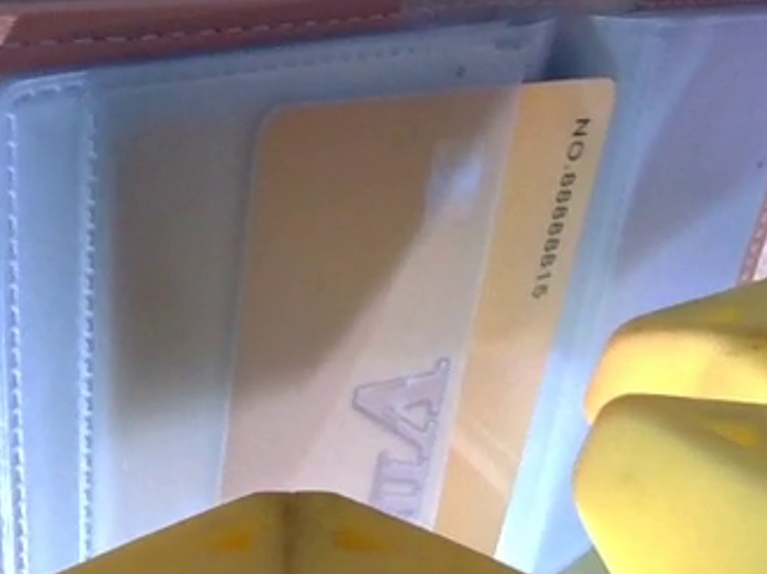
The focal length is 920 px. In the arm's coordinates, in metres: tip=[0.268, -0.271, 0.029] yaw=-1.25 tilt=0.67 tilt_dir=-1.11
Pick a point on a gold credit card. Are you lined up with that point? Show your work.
Gold credit card: pixel (397, 316)
Spot straight below the gripper: (247, 445)
Offset right in the image ≈ 0.021 m
Offset up in the image ≈ 0.009 m
Image right, in the arm's axes = (cos(yaw), sin(yaw)) = (cos(-1.25), sin(-1.25)) = (0.315, -0.949)
Image up, in the arm's axes = (-sin(yaw), cos(yaw)) = (0.949, 0.315)
Move = offset right × image right + offset up × image up = 0.021 × (0.315, -0.949) + 0.009 × (0.949, 0.315) = (0.015, -0.017) m
Target = tip + move = (0.268, -0.271) + (0.015, -0.017) = (0.283, -0.288) m
Distance to move = √(0.015² + (-0.017)²) = 0.023 m
Lined up (within 0.02 m)? 0.023 ≥ 0.02, so no
